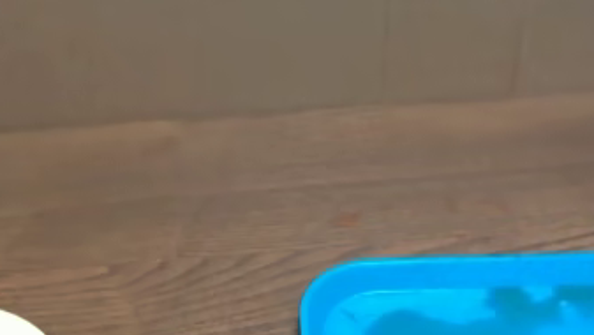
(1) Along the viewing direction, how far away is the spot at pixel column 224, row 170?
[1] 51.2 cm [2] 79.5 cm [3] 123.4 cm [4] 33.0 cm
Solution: [1] 51.2 cm
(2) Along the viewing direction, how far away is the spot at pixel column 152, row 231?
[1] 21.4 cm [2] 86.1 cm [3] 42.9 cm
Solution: [3] 42.9 cm
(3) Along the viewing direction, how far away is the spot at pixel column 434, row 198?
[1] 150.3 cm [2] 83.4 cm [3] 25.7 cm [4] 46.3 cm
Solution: [4] 46.3 cm
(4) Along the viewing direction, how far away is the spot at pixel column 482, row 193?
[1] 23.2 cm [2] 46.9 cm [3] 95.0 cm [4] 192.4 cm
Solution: [2] 46.9 cm
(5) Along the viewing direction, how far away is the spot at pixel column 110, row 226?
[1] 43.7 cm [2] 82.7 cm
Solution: [1] 43.7 cm
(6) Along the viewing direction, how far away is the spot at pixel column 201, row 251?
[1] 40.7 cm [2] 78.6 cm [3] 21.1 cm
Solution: [1] 40.7 cm
